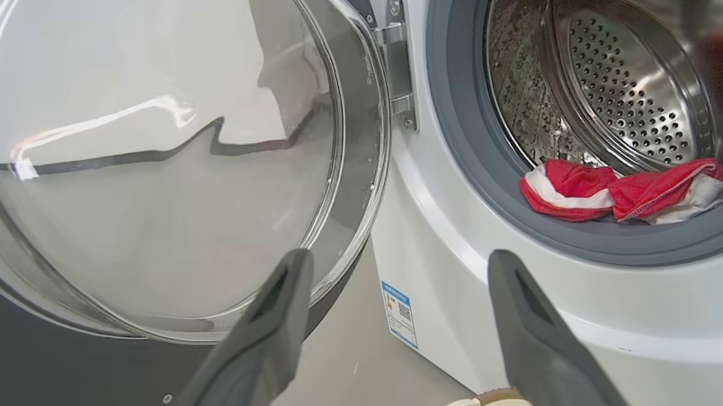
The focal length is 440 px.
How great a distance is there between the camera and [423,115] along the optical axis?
1.611 ft

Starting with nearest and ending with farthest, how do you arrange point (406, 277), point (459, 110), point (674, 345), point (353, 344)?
point (674, 345) < point (459, 110) < point (406, 277) < point (353, 344)

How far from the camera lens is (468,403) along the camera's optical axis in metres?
0.446

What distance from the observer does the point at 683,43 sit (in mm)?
555

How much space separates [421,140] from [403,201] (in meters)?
0.086

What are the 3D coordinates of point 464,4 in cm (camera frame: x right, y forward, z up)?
(10.0, 41.6, 19.5)

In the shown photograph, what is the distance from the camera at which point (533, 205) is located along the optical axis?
43.9cm

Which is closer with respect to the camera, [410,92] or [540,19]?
[410,92]

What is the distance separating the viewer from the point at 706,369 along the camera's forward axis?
321mm

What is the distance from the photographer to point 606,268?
0.383 m

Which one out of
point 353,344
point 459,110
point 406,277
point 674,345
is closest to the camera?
point 674,345

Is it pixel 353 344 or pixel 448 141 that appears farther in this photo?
pixel 353 344

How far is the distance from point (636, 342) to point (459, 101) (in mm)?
283

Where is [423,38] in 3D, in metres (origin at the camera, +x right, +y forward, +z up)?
(0.063, 0.440, 0.169)

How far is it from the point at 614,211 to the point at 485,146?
143mm

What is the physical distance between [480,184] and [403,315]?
0.301 metres

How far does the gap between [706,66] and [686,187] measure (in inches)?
12.18

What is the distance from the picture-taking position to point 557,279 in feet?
1.400

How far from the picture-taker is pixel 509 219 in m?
0.450

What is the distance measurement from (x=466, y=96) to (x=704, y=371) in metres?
0.323

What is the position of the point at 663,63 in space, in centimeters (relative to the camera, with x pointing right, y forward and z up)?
(42.6, 58.5, 19.8)

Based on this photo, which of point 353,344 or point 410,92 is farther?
point 353,344

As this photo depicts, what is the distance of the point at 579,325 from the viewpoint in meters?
0.416
